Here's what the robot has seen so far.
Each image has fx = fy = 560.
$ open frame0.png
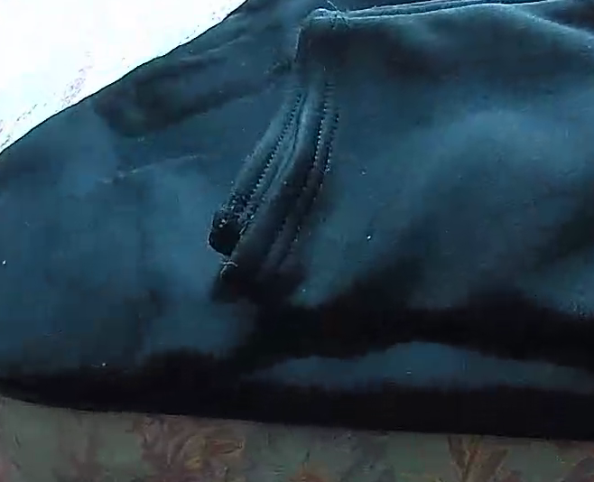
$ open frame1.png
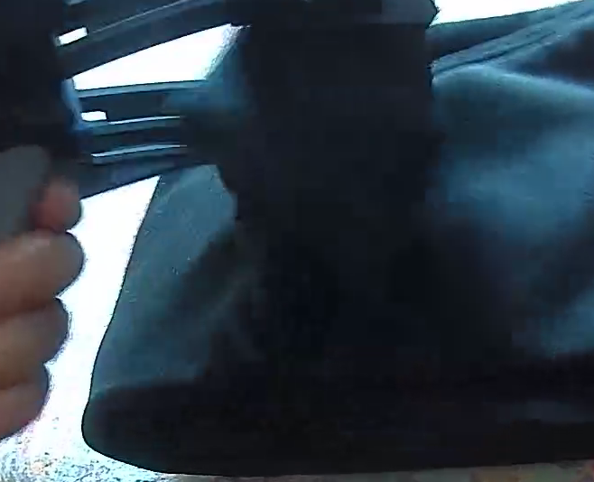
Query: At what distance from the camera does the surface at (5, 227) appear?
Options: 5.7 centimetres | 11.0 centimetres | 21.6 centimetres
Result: 11.0 centimetres
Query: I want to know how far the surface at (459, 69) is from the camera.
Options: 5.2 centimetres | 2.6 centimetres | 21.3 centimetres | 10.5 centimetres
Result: 21.3 centimetres
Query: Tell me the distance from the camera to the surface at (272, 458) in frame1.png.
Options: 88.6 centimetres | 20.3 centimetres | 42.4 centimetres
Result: 20.3 centimetres
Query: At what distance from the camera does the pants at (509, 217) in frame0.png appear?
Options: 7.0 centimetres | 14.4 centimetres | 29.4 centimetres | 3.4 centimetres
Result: 14.4 centimetres
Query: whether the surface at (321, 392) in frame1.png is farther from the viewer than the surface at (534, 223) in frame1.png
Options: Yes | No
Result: Yes
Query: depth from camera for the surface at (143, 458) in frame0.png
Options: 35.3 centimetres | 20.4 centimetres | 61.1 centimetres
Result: 20.4 centimetres
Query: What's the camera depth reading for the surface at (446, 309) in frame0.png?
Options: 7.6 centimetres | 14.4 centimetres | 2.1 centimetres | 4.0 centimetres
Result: 14.4 centimetres
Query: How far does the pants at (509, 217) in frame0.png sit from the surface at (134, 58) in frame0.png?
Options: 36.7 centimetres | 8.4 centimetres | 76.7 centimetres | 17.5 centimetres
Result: 36.7 centimetres
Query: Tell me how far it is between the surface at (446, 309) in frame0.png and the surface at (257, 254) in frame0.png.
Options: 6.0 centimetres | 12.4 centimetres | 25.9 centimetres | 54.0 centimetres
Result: 6.0 centimetres
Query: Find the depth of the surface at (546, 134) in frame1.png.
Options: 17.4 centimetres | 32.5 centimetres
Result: 17.4 centimetres
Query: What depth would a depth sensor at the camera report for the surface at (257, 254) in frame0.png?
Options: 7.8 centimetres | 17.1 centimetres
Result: 17.1 centimetres
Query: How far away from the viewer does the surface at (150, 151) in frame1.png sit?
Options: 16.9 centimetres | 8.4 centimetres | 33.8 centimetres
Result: 16.9 centimetres
